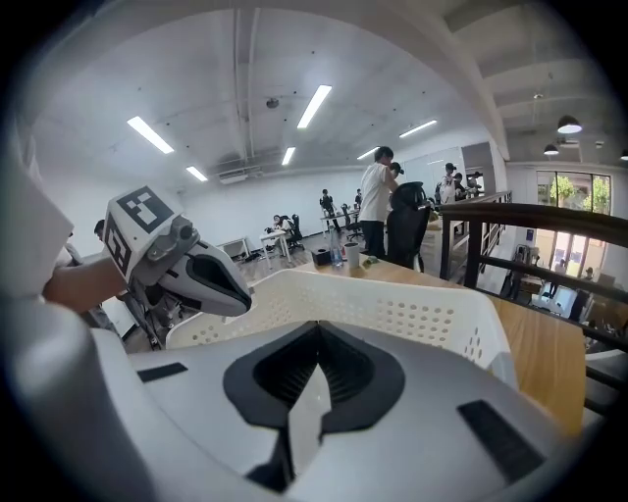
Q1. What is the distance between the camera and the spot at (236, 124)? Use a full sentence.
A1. The spot at (236, 124) sits 237 centimeters from the camera.

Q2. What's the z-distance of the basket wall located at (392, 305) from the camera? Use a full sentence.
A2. From where the picture was taken, the basket wall located at (392, 305) is about 19 centimeters away.

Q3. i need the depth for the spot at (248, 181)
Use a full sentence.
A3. The distance between the lens and the spot at (248, 181) is 482 centimeters.

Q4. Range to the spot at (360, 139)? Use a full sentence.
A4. The scene depth at the spot at (360, 139) is 473 centimeters.

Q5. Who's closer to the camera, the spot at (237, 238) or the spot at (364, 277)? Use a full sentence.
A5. Between the spot at (364, 277) and the spot at (237, 238), the nearer to the camera turns out to be the spot at (364, 277).

